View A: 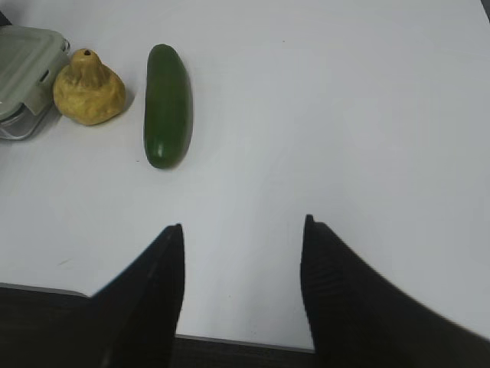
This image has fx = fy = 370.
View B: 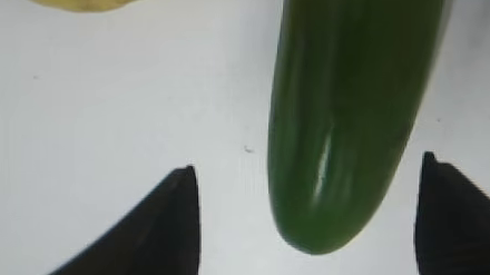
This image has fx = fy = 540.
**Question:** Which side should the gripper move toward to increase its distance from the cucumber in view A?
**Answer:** right

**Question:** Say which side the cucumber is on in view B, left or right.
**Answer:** right

